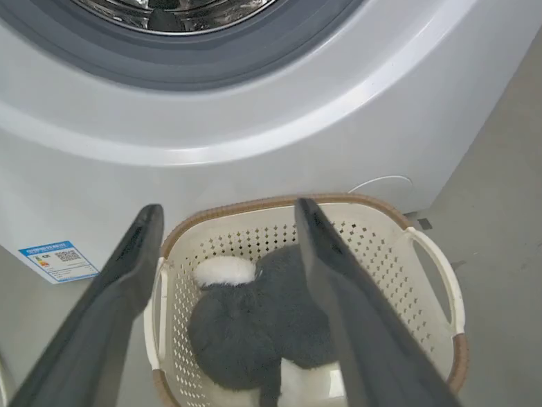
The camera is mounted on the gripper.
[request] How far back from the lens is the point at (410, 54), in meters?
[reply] 0.320
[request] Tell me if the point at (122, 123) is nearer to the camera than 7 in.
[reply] No
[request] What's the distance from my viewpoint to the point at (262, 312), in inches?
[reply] 15.4
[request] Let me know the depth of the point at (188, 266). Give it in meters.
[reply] 0.450
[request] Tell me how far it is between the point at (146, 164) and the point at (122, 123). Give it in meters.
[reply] 0.049
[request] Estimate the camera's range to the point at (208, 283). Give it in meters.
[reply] 0.443
